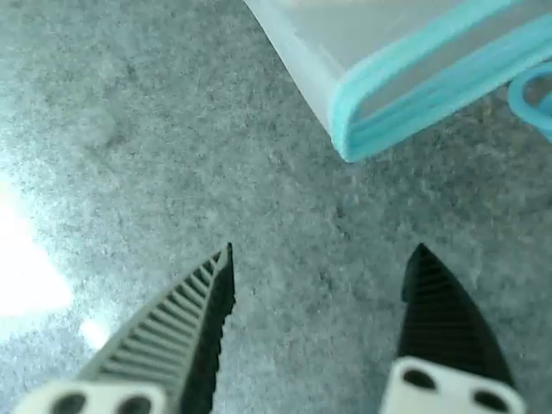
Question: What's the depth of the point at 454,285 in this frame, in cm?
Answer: 10.3 cm or so.

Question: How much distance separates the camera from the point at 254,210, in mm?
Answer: About 275 mm from the camera.

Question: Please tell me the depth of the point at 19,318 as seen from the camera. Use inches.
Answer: Around 11.4 in.

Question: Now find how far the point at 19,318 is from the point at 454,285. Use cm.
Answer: Just about 30.7 cm.

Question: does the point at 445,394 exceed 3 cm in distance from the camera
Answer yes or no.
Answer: yes

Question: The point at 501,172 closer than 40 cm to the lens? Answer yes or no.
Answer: yes

